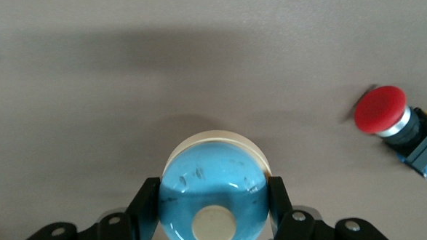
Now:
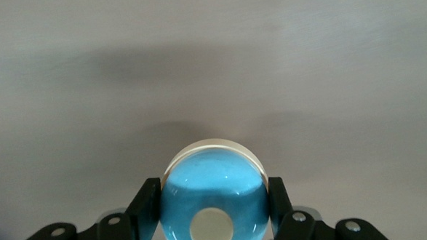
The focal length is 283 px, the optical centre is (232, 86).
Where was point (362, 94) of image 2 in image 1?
[89, 25]
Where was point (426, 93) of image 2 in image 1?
[170, 27]
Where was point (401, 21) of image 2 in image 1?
out of view
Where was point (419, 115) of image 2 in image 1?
[163, 55]
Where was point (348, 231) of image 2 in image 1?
on the gripper
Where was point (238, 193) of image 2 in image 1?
moved
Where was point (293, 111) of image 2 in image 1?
[4, 43]
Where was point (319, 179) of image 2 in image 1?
[47, 128]
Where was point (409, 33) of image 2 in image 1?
out of view
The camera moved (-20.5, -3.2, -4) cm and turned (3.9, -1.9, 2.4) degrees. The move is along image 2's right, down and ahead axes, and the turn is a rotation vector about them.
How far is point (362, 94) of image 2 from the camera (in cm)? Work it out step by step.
Match in image 1: (89, 25)
Lens distortion: small
Corrected for the turn = (89, 25) rotated by (-3.9, 1.9, -2.4) degrees = (100, 51)
Disparity in x = 100 - 362 = -262 px
Pixels from centre = 100 - 232 = -132 px
Depth = (focal length * move right - pixels from centre * move ahead) / disparity = (283 * (-20.5) - (-132) * (-4)) / (-262) = (-5801.5 - 528) / (-262) = -6329.5 / (-262) = 24.2 cm
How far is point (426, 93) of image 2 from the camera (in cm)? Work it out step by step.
Match in image 1: (170, 27)
Lens distortion: small
Corrected for the turn = (170, 27) rotated by (-3.9, 1.9, -2.4) degrees = (178, 50)
Disparity in x = 178 - 426 = -248 px
Pixels from centre = 178 - 232 = -54 px
Depth = (focal length * move right - pixels from centre * move ahead) / disparity = (283 * (-20.5) - (-54) * (-4)) / (-248) = (-5801.5 - 216) / (-248) = -6017.5 / (-248) = 24.3 cm
